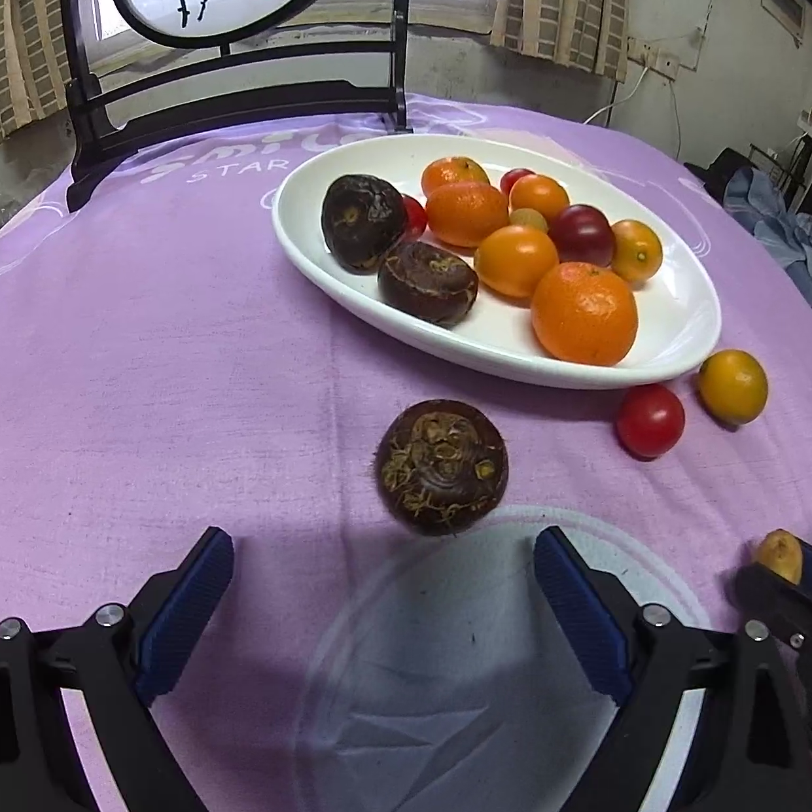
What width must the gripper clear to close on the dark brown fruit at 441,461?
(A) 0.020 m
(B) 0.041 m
B
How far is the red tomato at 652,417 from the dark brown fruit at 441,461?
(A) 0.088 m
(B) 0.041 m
A
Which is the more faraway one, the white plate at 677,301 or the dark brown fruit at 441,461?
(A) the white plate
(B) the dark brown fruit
A
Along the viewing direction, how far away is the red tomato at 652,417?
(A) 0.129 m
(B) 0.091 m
A
